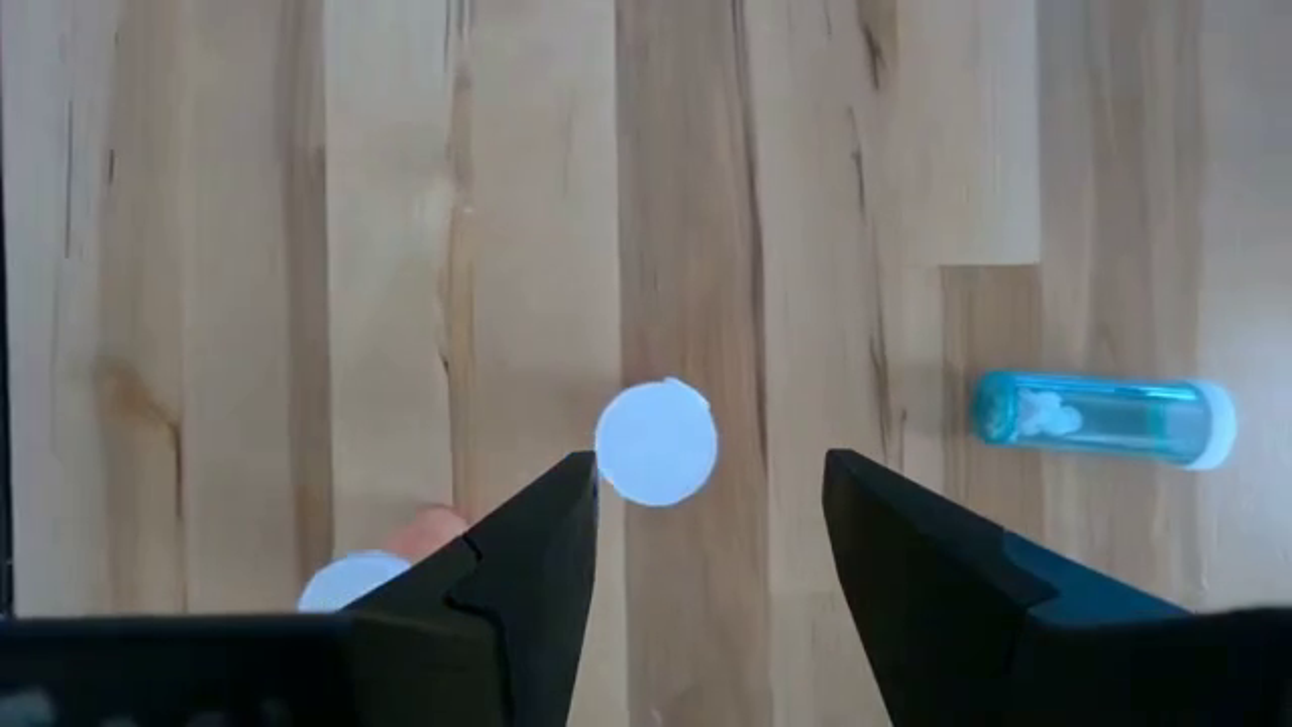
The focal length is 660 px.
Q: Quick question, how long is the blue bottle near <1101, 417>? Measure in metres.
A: Around 0.082 m, longest side.
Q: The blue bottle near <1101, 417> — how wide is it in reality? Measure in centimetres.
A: I'd say 2.3 cm.
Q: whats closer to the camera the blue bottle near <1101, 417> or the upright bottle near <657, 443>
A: Closer: the upright bottle
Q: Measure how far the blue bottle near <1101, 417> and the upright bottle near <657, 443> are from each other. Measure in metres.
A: It comes to 0.145 m.
